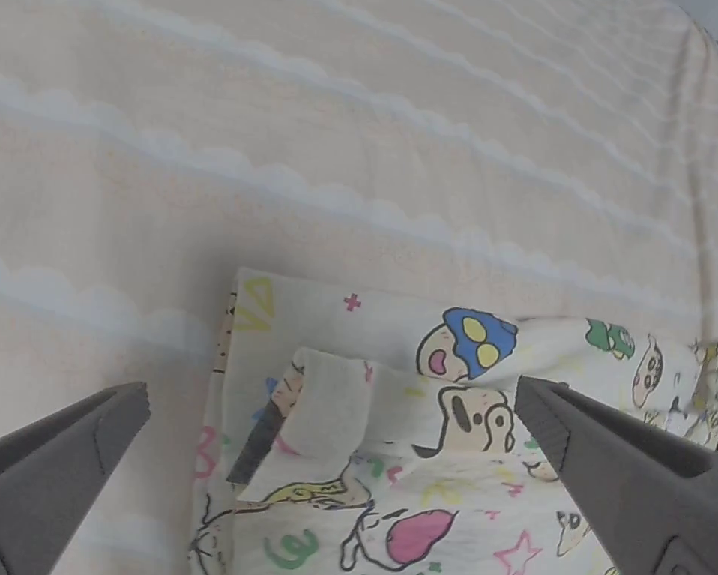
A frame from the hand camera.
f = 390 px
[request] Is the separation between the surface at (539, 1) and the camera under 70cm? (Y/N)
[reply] Y
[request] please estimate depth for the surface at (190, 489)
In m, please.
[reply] 0.132
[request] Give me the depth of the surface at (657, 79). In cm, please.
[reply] 50.3
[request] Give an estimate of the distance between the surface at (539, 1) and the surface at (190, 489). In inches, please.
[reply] 23.1
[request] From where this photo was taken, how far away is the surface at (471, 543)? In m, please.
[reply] 0.147
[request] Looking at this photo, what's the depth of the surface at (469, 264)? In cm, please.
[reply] 21.3
